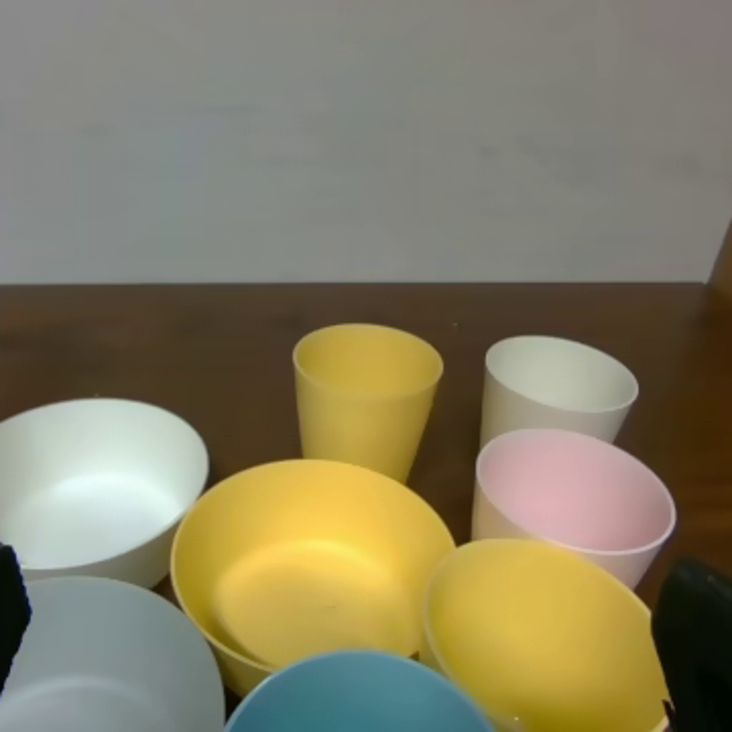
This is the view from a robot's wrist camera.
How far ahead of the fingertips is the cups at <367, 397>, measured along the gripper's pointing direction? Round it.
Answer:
Approximately 21 cm.
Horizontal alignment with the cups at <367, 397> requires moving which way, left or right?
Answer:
That's right.
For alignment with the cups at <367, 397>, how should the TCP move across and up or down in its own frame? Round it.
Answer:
Move 2 cm to the right and 7 cm down.
